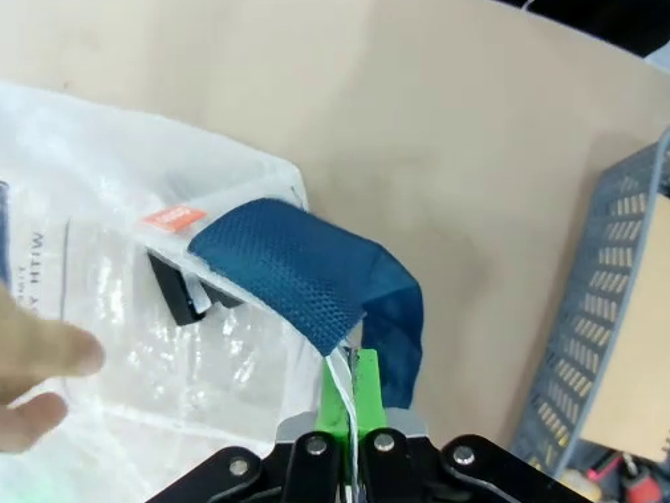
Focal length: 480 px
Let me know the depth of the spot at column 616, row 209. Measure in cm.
Approx. 27.5 cm.

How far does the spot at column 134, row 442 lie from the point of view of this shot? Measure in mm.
Approx. 360 mm.

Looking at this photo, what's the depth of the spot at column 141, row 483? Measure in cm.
Approx. 35.7 cm.

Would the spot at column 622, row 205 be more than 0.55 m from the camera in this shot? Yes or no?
No.

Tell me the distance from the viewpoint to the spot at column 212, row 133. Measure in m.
Approx. 0.369 m.

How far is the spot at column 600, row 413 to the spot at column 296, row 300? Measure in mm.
Approx. 300 mm.

